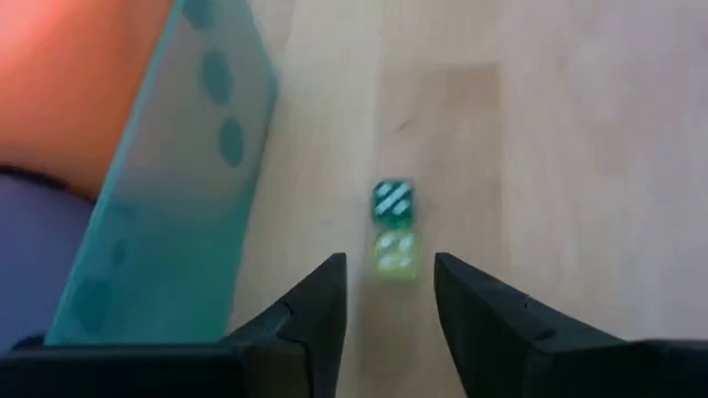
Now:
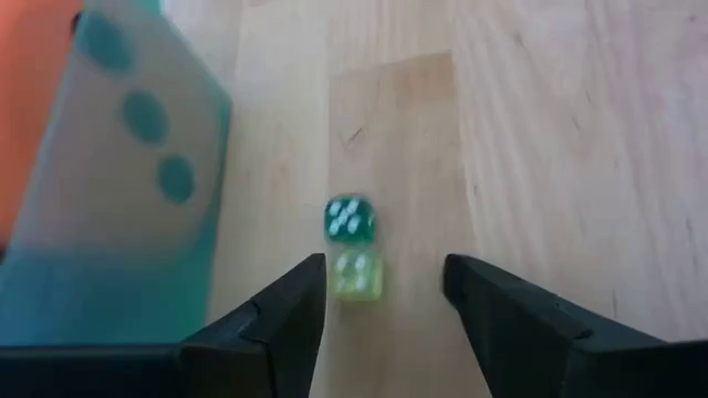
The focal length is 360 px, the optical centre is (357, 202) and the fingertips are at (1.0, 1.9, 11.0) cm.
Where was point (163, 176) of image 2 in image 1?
[224, 138]
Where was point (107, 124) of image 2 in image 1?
[190, 78]
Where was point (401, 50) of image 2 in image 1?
[453, 54]
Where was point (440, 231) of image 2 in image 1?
[477, 225]
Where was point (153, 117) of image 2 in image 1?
[222, 79]
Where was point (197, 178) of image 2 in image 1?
[246, 144]
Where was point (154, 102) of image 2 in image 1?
[226, 69]
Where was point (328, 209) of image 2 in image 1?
[376, 189]
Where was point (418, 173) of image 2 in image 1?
[460, 169]
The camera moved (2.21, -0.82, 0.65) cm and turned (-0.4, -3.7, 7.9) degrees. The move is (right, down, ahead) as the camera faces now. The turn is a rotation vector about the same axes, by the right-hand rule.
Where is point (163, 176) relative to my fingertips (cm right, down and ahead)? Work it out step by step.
Same point in image 1: (224, 138)
Lens distortion: small
Corrected for the turn = (224, 138) rotated by (0.4, 3.7, -7.9) degrees = (242, 154)
Disparity in x = 242 − 163 = 79 px
Pixels from centre = 242 − 357 = -115 px
Depth = (focal length × move right − pixels from centre × move ahead) / disparity = (360 × 2.21 − (-115) × 0.65) / 79 = (795.6 − (-74.75)) / 79 = 870.35 / 79 = 11.0 cm
Right of the camera = (x − centre x) × depth / focal length = (163 − 357) × 11.0 / 360 = -5.9 cm
Down from the camera = (y − centre y) × depth / focal length = (176 − 202) × 11.0 / 360 = -0.8 cm
From the fingertips = (right, down, depth) − fingertips = (-5.9, -0.8, 11.0) − (1.0, 1.9, 11.0) = (-6.9, -2.7, 0.0) cm
Between the fingers? no
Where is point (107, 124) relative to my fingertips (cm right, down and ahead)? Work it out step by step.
Same point in image 1: (190, 78)
Lens distortion: small
Corrected for the turn = (190, 78) rotated by (0.4, 3.7, -7.9) degrees = (202, 101)
Disparity in x = 202 − 107 = 95 px
Pixels from centre = 202 − 357 = -155 px
Depth = (focal length × move right − pixels from centre × move ahead) / disparity = (360 × 2.21 − (-155) × 0.65) / 95 = (795.6 − (-100.75)) / 95 = 896.35 / 95 = 9.4 cm
Right of the camera = (x − centre x) × depth / focal length = (107 − 357) × 9.4 / 360 = -6.5 cm
Down from the camera = (y − centre y) × depth / focal length = (124 − 202) × 9.4 / 360 = -2.0 cm
From the fingertips = (right, down, depth) − fingertips = (-6.5, -2.0, 9.4) − (1.0, 1.9, 11.0) = (-7.5, -3.9, -1.6) cm
Between the fingers? no
